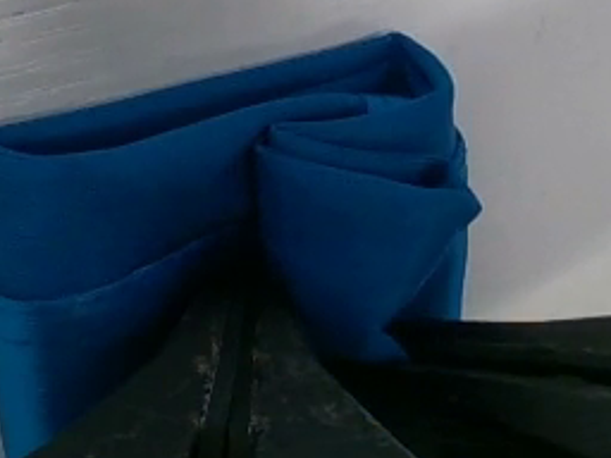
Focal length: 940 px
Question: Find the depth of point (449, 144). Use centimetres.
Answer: 15.1 centimetres

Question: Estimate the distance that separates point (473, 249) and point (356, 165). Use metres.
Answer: 0.054 metres

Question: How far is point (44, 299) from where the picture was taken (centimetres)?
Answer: 12.4 centimetres

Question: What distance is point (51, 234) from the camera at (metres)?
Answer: 0.121 metres

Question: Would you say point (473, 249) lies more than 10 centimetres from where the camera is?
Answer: Yes

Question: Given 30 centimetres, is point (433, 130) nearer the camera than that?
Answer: Yes

